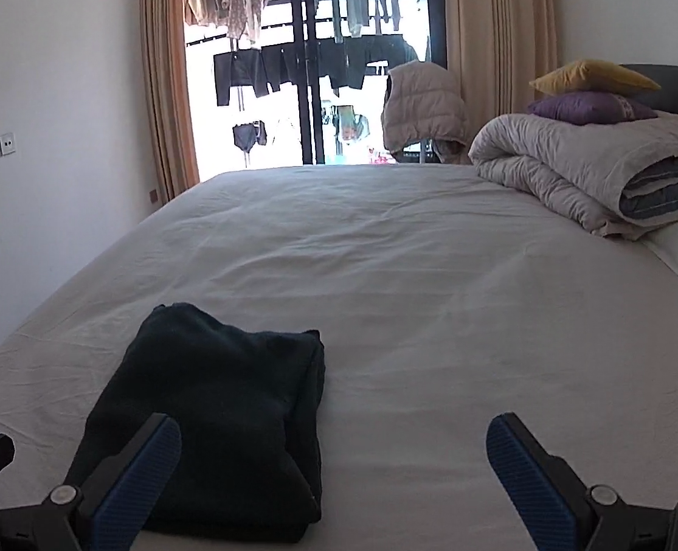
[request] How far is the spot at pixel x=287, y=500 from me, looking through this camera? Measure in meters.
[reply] Around 0.248 m.
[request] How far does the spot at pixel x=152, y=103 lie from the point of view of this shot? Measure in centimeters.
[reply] Approximately 211.4 cm.
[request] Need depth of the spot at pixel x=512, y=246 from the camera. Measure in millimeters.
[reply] 752 mm, roughly.
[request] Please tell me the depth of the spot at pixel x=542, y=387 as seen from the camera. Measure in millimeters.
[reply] About 371 mm from the camera.
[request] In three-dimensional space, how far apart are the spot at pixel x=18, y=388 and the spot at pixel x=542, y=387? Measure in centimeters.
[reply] approx 67.5 cm
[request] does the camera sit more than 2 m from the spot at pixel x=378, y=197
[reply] Nope
